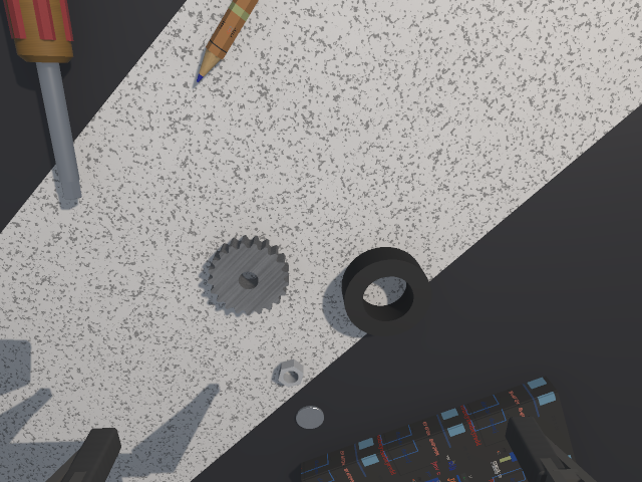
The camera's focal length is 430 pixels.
### Of the spot at (147, 201) and the nut at (293, 378), which is a longer way from the camera?
The nut at (293, 378)

### Who is nearer to the camera, the gear at (245, 287) or the coin at (310, 417)?
The gear

### Camera distance of the screwdriver at (49, 48) (mm)?
About 203 mm

### Find the depth of the spot at (323, 86). [mm]
About 237 mm

### What's the depth to the spot at (568, 213) (mm)?
About 275 mm

### what depth is the spot at (294, 372) at
[mm]
About 311 mm

### How much distance separates the camera from the spot at (95, 6) (mm)?
About 217 mm

### Work out how far the spot at (154, 278) is from the camera's viewpoint. [mm]
About 276 mm

